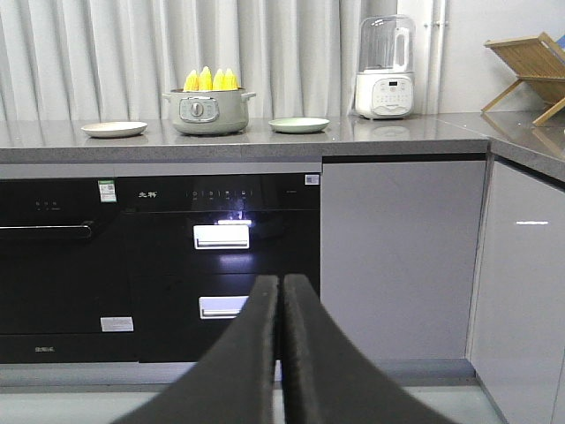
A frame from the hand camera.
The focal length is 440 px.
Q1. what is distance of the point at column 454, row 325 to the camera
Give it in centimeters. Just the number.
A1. 138.2

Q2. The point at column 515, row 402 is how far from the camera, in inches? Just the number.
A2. 43.6

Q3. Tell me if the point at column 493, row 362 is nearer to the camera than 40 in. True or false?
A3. False

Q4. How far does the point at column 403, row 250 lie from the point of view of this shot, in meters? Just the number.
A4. 1.302

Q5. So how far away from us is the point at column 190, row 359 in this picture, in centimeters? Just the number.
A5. 143.5

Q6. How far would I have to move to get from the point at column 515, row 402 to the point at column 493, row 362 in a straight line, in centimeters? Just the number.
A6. 12.7

